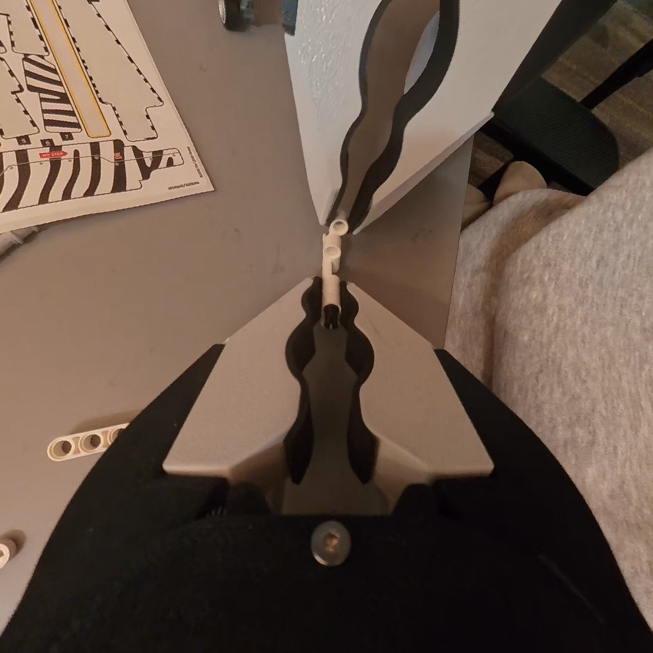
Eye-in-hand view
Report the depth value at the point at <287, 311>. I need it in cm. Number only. 11.0
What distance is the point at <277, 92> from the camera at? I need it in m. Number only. 0.169
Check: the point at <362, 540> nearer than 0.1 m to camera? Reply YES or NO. YES
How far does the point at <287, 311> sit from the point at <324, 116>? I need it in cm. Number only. 6.0
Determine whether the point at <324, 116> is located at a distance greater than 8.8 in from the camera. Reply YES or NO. NO
